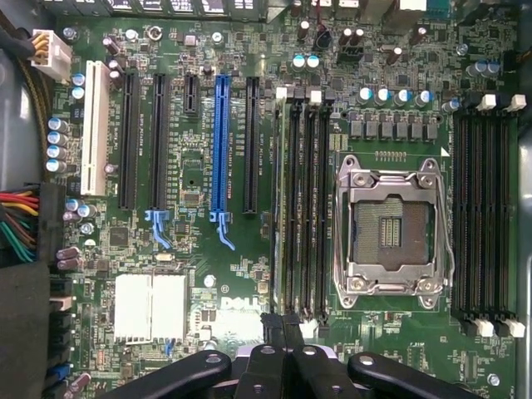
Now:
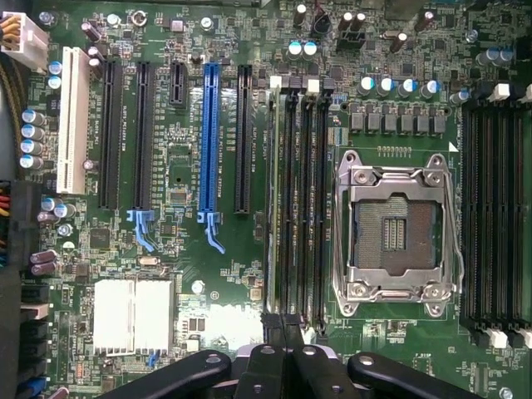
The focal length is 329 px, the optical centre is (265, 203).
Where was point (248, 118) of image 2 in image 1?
[256, 125]
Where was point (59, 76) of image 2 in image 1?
[82, 87]
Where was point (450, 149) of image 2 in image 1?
[442, 153]
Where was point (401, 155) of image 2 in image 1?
[397, 160]
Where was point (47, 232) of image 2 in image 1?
[70, 230]
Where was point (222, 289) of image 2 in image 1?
[232, 283]
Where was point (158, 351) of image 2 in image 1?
[173, 339]
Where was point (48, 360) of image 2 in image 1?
[72, 348]
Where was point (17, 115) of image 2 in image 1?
[44, 123]
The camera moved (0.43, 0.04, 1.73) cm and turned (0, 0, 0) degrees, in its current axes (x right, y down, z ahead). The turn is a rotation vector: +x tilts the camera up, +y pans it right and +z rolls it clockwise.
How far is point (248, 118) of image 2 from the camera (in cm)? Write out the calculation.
Match in image 1: (256, 125)
Lens distortion: small
With the camera's turn undone = (256, 125) rotated by (0, 0, 0) degrees = (256, 125)
Disparity in x = 256 - 248 = 8 px, too small to triangulate
Depth by eye ≈ 20.3 cm
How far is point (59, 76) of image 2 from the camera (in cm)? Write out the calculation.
Match in image 1: (82, 87)
Lens distortion: small
With the camera's turn undone = (82, 87) rotated by (0, 0, 0) degrees = (82, 87)
Disparity in x = 82 - 59 = 23 px
Pixels from centre = 82 - 265 = -183 px
Depth = (focal length × move right - pixels from centre × move ahead) / disparity = (329 × 0.43 - (-183) × 1.73) / 23 = (141.47 - (-316.59)) / 23 = 458.06 / 23 = 19.9 cm
